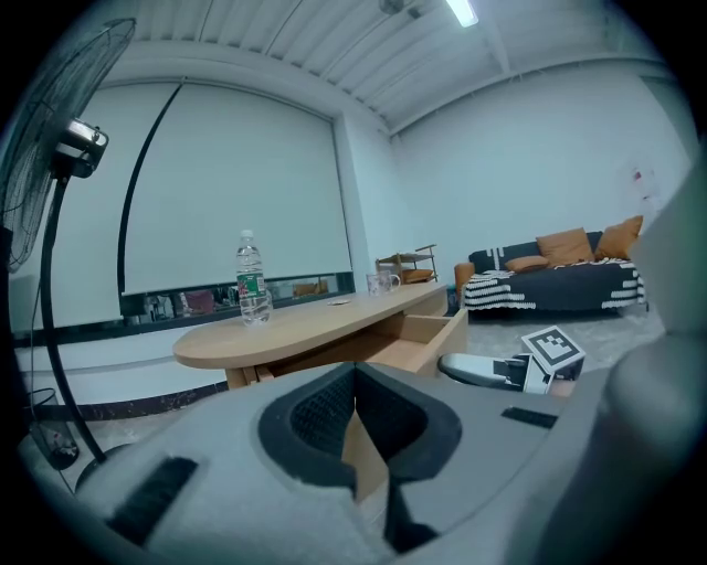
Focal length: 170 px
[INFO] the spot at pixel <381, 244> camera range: 1.658 m
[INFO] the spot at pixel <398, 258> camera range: 1.366 m
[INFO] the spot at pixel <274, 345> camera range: 0.198 m
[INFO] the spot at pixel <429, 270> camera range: 1.620 m
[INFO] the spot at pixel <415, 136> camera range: 1.957 m
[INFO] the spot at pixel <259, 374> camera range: 0.196 m
